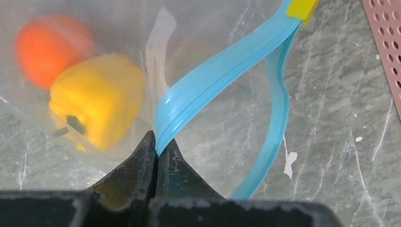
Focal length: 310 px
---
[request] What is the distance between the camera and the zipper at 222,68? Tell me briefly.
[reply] It's roughly 12.1 cm from the lens.
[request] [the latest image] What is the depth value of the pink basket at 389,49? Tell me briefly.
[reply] The pink basket at 389,49 sits about 32.4 cm away.
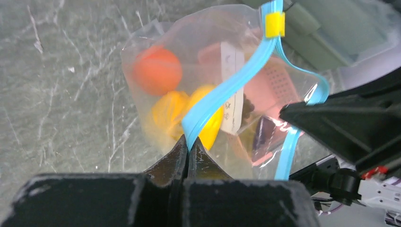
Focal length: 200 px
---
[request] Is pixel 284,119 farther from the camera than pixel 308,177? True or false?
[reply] False.
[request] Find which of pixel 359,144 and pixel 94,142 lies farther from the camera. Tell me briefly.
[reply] Pixel 94,142 is the more distant one.
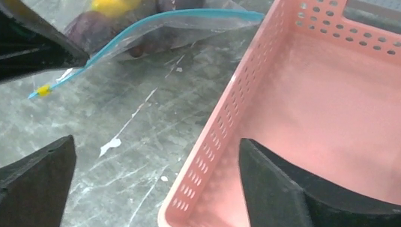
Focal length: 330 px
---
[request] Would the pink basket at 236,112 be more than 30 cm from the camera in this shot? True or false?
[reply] True.
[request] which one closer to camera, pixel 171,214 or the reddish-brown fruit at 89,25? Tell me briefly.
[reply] Pixel 171,214 is closest.
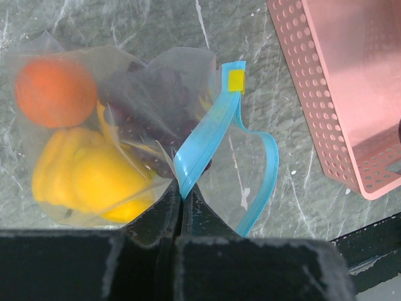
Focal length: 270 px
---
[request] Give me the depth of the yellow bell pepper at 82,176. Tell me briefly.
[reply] It's about 23.1 cm away.
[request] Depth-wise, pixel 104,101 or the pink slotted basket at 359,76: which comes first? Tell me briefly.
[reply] I'd say pixel 104,101.
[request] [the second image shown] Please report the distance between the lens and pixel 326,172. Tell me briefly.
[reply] Pixel 326,172 sits about 57.9 cm away.
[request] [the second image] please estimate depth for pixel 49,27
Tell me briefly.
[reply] Pixel 49,27 sits about 44.0 cm away.
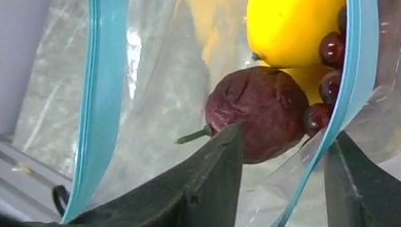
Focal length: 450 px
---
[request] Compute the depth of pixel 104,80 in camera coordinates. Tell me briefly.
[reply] It's about 17.1 cm away.
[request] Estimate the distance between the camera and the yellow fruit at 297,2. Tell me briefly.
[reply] Approximately 23.4 cm.
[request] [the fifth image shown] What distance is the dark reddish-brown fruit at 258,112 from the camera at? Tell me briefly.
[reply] Maybe 23.3 cm.
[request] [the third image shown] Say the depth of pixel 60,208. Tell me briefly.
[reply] I'd estimate 12.4 cm.
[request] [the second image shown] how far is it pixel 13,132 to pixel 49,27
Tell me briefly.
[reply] Somewhere around 23.1 cm.
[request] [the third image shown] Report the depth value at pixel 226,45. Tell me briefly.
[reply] Estimated at 43.1 cm.
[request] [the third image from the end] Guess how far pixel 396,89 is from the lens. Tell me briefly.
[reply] That's 37.9 cm.
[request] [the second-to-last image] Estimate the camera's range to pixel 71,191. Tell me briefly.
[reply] About 24.0 cm from the camera.
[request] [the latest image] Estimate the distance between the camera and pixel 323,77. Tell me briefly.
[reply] Roughly 24.7 cm.
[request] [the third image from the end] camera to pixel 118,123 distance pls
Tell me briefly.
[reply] 41.5 cm.
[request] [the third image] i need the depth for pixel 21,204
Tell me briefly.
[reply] Pixel 21,204 sits about 9.0 cm away.
